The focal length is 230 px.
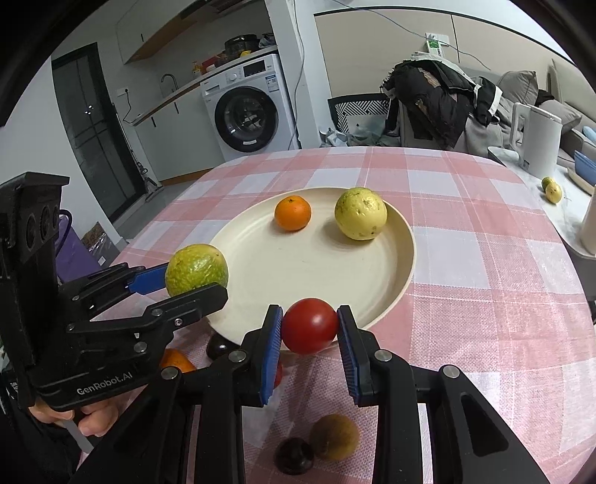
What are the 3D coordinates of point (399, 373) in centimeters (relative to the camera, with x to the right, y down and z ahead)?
(3.1, 3.9, 6.6)

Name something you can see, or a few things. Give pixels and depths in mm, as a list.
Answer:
- brownish fruit [335,436]: 89 mm
- checked tablecloth [484,298]: 146 mm
- red tomato [308,326]: 108 mm

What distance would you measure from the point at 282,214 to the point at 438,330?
0.596 ft

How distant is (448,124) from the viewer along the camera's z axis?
2.439 ft

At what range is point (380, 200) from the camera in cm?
19.5

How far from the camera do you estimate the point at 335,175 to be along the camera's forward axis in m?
0.344

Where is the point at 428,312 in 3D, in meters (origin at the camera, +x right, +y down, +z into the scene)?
(0.092, 0.042, 0.153)

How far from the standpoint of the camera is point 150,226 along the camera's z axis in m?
0.378

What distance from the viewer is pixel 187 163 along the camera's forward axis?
1.871m

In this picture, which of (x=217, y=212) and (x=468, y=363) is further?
(x=217, y=212)

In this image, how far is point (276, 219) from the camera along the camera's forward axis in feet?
0.791

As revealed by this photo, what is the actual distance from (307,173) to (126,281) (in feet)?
1.066

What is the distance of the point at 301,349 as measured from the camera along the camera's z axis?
11.0cm

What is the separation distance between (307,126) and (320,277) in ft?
4.659

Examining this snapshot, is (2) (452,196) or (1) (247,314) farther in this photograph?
(2) (452,196)

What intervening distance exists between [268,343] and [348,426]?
0.065 m

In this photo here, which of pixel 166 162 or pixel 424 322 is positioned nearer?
pixel 424 322

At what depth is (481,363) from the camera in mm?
112
